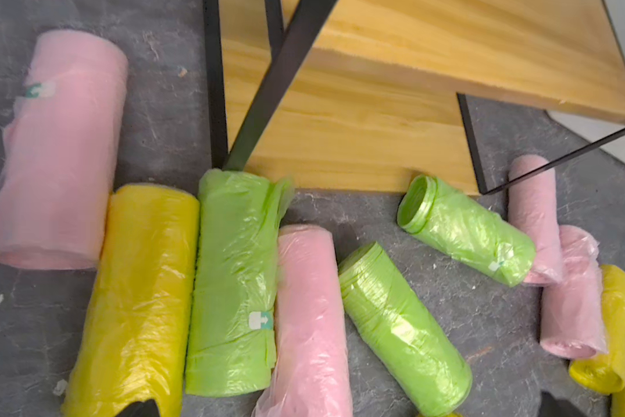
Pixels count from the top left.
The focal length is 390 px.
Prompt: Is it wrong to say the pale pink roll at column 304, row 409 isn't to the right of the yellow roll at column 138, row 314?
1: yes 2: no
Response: 1

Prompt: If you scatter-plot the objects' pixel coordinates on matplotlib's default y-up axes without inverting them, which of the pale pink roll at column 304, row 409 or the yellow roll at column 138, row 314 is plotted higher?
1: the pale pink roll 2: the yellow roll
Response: 1

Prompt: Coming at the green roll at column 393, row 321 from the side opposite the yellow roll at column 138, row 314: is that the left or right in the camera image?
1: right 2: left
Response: 1

